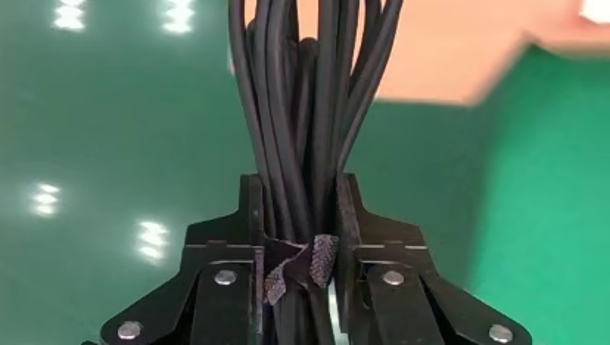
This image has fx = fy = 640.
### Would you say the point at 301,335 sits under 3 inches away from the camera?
No.

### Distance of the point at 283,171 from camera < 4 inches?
No.

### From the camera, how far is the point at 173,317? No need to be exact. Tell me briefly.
4 inches from the camera.

